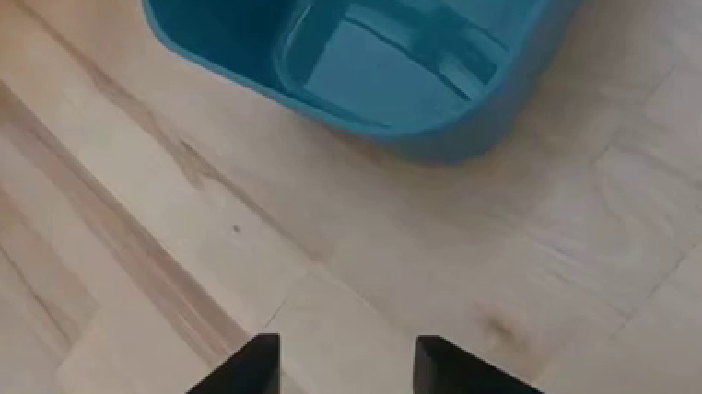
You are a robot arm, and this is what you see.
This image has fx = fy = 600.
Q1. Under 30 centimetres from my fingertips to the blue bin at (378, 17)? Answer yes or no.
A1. Yes.

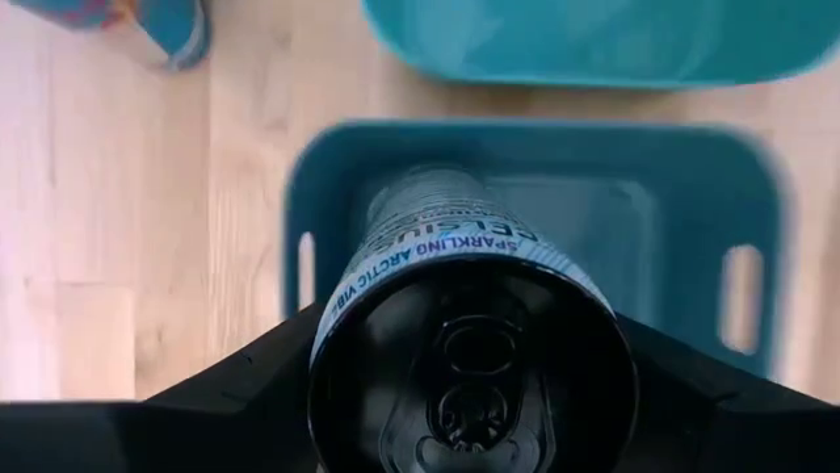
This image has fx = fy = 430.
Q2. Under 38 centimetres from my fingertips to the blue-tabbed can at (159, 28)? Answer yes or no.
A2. Yes.

